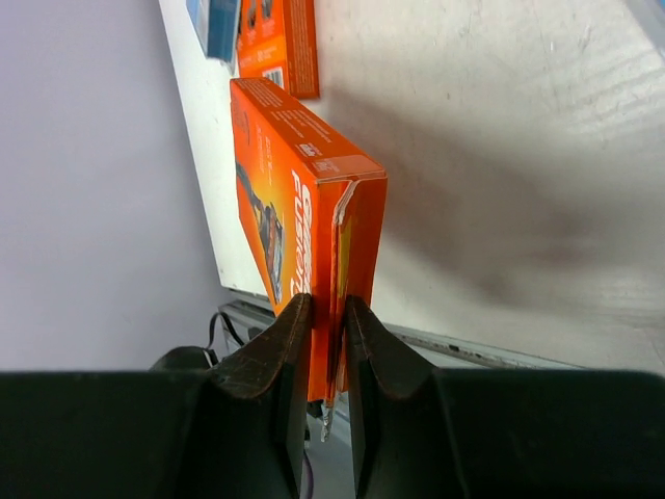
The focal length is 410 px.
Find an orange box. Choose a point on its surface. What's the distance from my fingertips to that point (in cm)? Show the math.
Where the fingertips would meet: pixel (322, 299), depth ≈ 14.9 cm
Orange box: pixel (310, 189), depth ≈ 12.5 cm
Ahead = object depth − fingertip depth = 12.5 − 14.9 = -2.4 cm
Right of the fingertips ≈ -0.3 cm
Down from the fingertips ≈ -3.7 cm
Total distance = √(ahead² + right² + down²) = √((-2.4)² + (-0.3)² + (-3.7)²) = 4.4 cm
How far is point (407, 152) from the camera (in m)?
0.221
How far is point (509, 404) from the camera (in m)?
0.032
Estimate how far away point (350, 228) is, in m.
0.126
